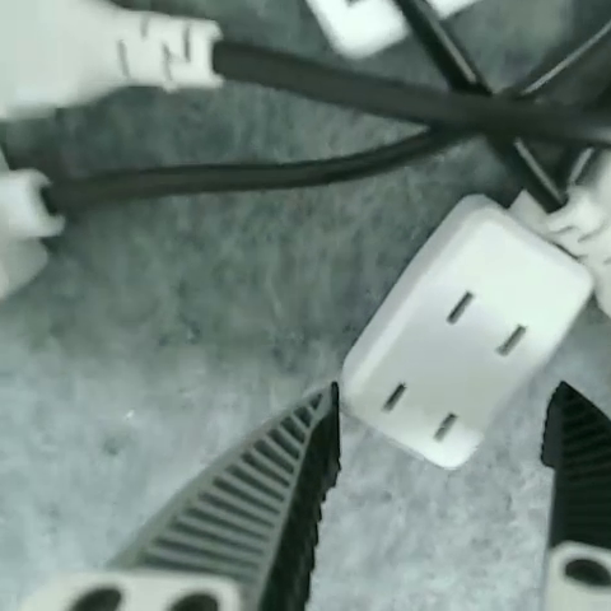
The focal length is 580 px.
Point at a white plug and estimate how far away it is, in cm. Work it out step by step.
Location: (489, 298)
Endpoints: (389, 436), (534, 235)
Apparent size = sqrt((534 - 389)^2 + (436 - 235)^2) = 248 px
True size: about 5.0 cm
Depth = focal length * true size / apparent size = 580 * 5.0 / 248 = 11.7 cm
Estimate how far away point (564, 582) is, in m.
0.071
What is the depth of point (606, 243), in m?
0.108
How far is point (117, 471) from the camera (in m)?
0.137
